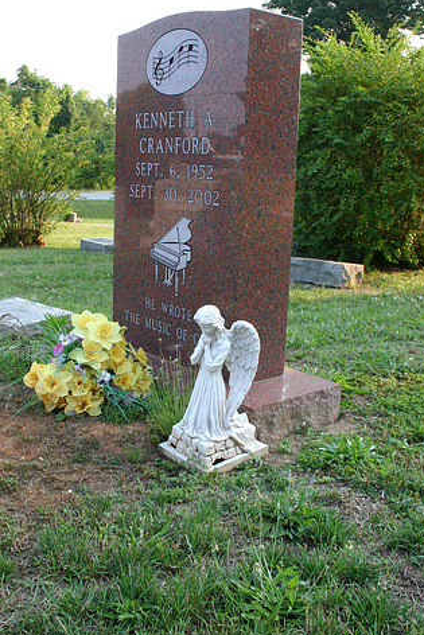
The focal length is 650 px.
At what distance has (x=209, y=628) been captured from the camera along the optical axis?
198 centimetres

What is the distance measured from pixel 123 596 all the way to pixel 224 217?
86.2 inches

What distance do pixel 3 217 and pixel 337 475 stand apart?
10.1m

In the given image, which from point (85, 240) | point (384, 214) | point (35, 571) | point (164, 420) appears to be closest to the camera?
point (35, 571)

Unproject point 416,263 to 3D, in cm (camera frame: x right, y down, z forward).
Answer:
(298, -80, 961)

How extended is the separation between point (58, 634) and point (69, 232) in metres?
14.9

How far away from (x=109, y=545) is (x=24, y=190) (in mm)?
10297

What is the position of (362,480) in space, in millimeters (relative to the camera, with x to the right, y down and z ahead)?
(672, 729, 2968)

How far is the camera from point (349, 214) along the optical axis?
9216 mm

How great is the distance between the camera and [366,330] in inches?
229

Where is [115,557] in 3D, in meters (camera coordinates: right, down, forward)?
(-0.34, 0.84, 2.29)

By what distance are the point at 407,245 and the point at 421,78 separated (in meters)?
2.28

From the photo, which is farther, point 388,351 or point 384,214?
point 384,214

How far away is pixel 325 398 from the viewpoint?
148 inches

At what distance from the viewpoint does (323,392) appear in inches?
147

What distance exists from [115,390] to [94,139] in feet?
34.9

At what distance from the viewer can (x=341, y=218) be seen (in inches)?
372

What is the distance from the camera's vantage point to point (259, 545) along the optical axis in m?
2.41

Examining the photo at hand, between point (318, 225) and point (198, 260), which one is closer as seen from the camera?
point (198, 260)

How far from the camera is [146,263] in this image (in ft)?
14.3

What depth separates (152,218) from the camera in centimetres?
425

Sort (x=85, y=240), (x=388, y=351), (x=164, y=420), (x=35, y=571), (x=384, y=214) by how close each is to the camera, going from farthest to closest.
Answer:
(x=85, y=240), (x=384, y=214), (x=388, y=351), (x=164, y=420), (x=35, y=571)

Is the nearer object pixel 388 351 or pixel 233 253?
pixel 233 253
